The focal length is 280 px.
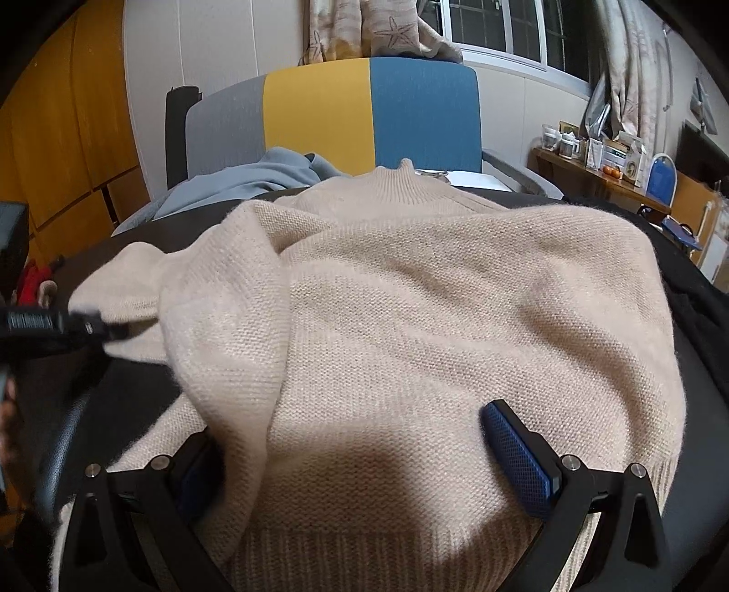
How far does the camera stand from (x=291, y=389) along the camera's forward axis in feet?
0.423

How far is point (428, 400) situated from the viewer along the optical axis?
11.8 cm

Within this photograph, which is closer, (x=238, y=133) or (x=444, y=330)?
(x=444, y=330)

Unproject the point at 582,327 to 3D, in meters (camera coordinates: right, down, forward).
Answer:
(0.110, 0.005, 0.110)

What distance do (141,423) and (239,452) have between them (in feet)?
0.392

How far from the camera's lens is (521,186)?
25.34 inches

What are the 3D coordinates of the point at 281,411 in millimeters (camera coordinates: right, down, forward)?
(-38, 43, 120)

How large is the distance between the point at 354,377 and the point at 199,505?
90 mm

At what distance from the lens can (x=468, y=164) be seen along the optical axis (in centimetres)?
83.8

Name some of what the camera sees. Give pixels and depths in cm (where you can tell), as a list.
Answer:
- cluttered wooden shelf [606,173]
- beige knitted sweater [410,319]: 15.2 cm
- grey-blue garment [237,187]: 69.9 cm

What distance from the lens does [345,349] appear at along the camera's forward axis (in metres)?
0.145

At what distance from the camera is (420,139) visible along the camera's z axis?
2.655 ft

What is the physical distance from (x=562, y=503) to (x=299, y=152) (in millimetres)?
1047

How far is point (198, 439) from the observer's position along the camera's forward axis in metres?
0.085

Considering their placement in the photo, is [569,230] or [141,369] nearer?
[569,230]

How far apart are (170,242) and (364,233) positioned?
0.369 metres

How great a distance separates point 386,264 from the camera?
0.564ft
